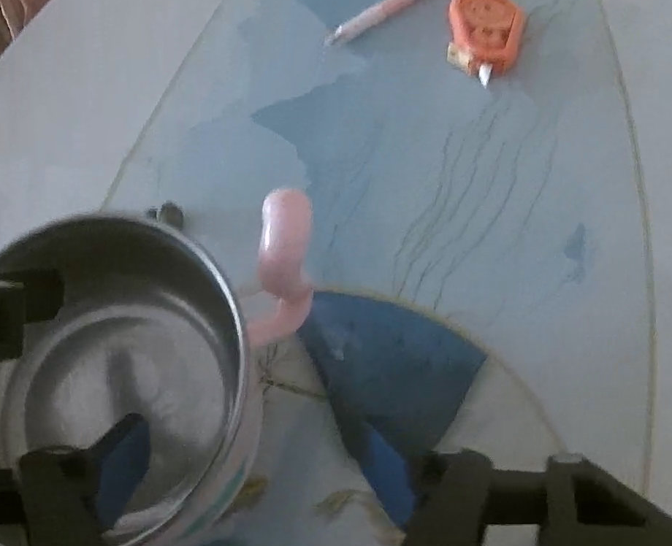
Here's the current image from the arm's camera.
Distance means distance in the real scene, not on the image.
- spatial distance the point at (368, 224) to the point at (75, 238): 14.1 cm.
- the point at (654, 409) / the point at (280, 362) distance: 17.4 cm.
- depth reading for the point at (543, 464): 20.5 cm.
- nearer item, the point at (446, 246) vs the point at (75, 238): The point at (75, 238).
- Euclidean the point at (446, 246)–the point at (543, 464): 11.0 cm.
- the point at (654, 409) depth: 21.2 cm.
